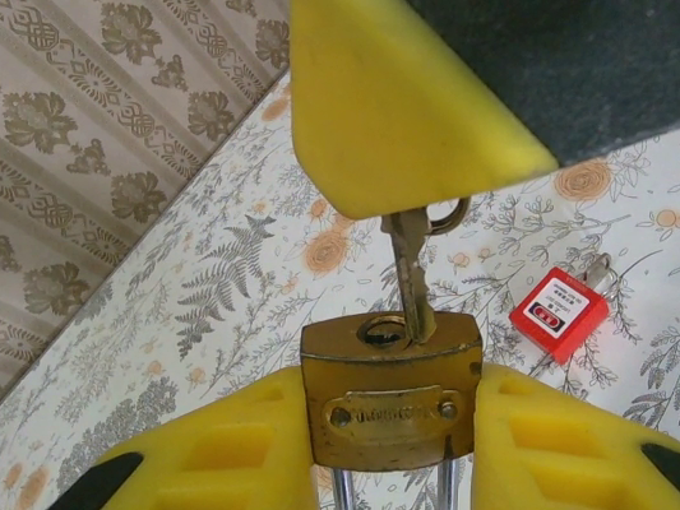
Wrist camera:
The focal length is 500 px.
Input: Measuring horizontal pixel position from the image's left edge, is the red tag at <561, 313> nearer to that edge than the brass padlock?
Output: No
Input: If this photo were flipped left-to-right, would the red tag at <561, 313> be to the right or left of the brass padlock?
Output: Left
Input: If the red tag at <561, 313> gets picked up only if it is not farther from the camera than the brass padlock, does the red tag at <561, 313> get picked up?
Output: No
